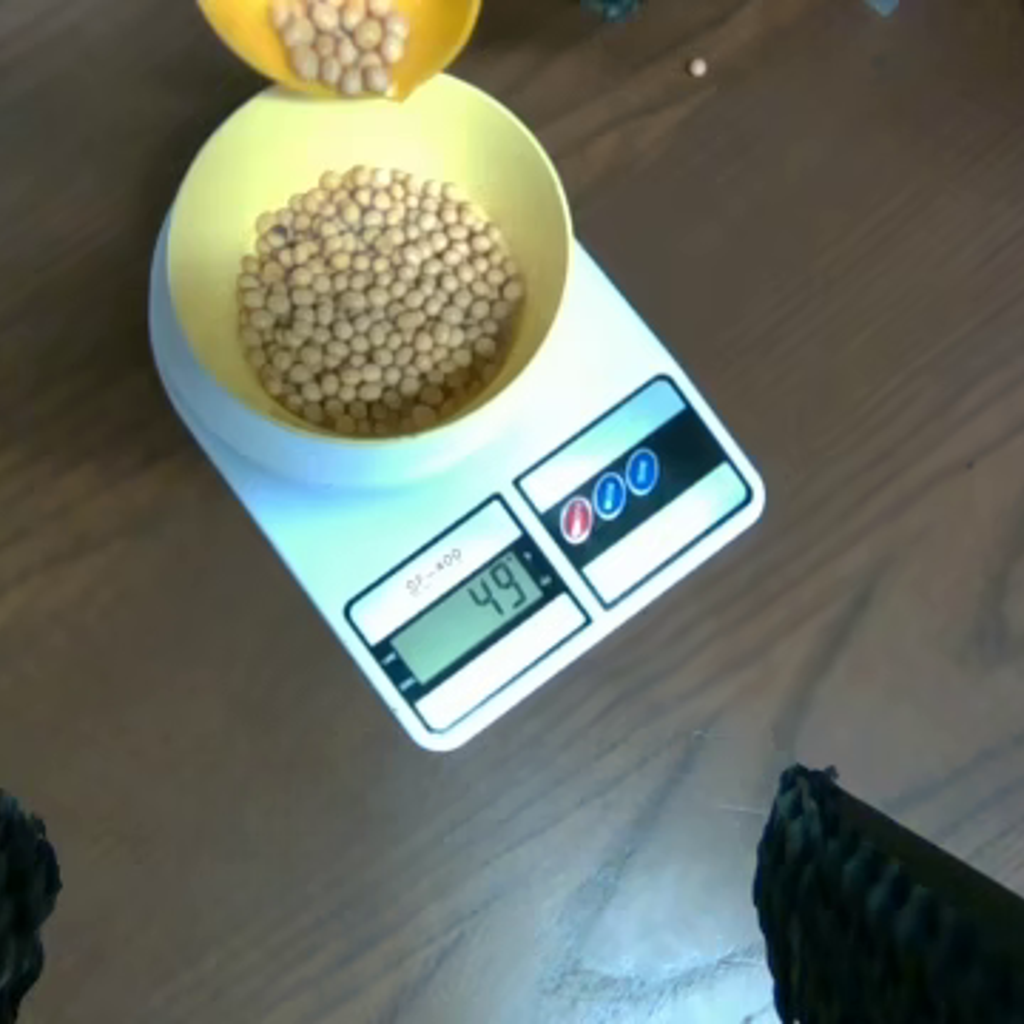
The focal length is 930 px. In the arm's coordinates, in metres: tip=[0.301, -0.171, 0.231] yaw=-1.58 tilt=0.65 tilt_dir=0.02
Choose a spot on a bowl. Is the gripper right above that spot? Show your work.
Bowl: pixel (445, 137)
Where the gripper would land: (412, 741)
Offset right in the picture ≈ 0.010 m
Offset up in the picture ≈ 0.191 m
Picture right, in the arm's axes = (cos(yaw), sin(yaw)) = (cos(-1.58), sin(-1.58)) = (-0.009, -1.000)
Picture up, in the arm's axes = (-sin(yaw), cos(yaw)) = (1.000, -0.009)
Move = offset right × picture right + offset up × picture up = 0.010 × (-0.009, -1.000) + 0.191 × (1.000, -0.009) = (0.191, -0.012) m
Target = tip + move = (0.301, -0.171) + (0.191, -0.012) = (0.492, -0.183) m
Length of the move = √(0.191² + (-0.012)²) = 0.191 m
Lined up (within 0.02 m)? 0.191 ≥ 0.02, so no
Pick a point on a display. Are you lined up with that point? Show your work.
Display: pixel (484, 607)
Where the gripper would land: (412, 741)
Offset right in the picture ≈ 0.025 m
Offset up in the picture ≈ 0.045 m
Picture right, in the arm's axes = (cos(yaw), sin(yaw)) = (cos(-1.58), sin(-1.58)) = (-0.009, -1.000)
Picture up, in the arm's axes = (-sin(yaw), cos(yaw)) = (1.000, -0.009)
Move = offset right × picture right + offset up × picture up = 0.025 × (-0.009, -1.000) + 0.045 × (1.000, -0.009) = (0.045, -0.025) m
Target = tip + move = (0.301, -0.171) + (0.045, -0.025) = (0.346, -0.196) m
Length of the move = √(0.045² + (-0.025)²) = 0.051 m
Lined up (within 0.02 m)? 0.051 ≥ 0.02, so no
